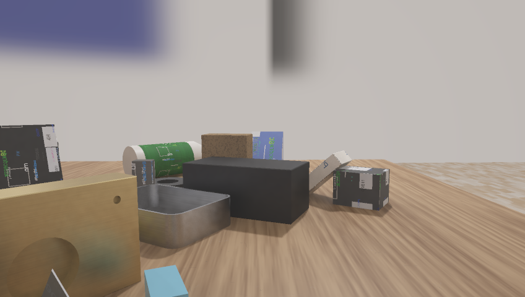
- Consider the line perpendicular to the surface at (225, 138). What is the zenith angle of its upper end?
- About 89 deg.
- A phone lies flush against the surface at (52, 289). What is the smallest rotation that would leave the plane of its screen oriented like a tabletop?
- About 68 deg.
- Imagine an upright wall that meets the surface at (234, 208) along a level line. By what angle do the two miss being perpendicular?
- About 90 deg.
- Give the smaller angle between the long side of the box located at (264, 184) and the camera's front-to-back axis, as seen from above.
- About 67 deg.
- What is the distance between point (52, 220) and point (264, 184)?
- About 8.9 inches.
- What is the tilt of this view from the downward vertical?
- About 84 deg.
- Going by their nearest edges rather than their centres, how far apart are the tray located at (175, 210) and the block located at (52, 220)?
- About 2.0 inches.
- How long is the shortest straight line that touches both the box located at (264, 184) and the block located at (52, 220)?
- About 6.2 inches.
